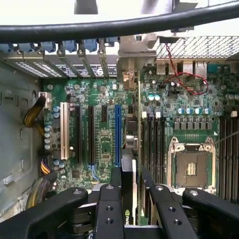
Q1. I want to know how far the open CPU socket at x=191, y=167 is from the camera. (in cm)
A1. About 30.8 centimeters

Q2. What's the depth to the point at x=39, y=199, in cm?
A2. About 22.3 centimeters

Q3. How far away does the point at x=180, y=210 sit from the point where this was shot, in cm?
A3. About 8.4 centimeters

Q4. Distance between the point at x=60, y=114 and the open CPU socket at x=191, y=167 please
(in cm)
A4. About 21.7 centimeters

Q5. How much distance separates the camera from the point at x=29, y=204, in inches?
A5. About 8.6 inches

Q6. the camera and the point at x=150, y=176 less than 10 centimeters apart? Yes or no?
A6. No

